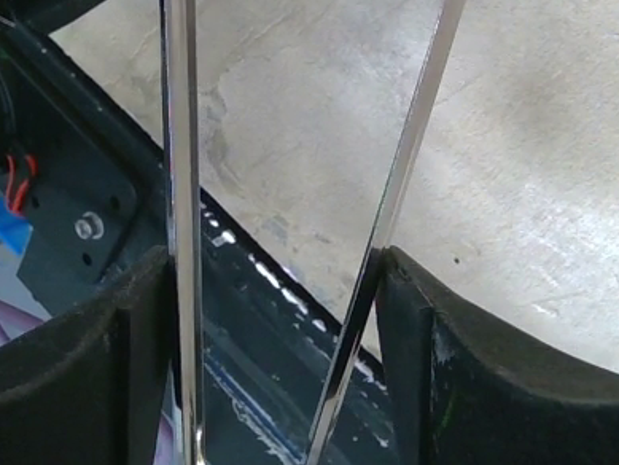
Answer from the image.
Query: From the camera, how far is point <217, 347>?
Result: 281 millimetres
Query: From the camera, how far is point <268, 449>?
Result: 282 millimetres
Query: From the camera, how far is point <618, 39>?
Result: 167 millimetres
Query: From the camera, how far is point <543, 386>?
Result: 70 millimetres
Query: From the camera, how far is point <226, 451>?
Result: 296 millimetres
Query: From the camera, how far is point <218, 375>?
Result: 284 millimetres
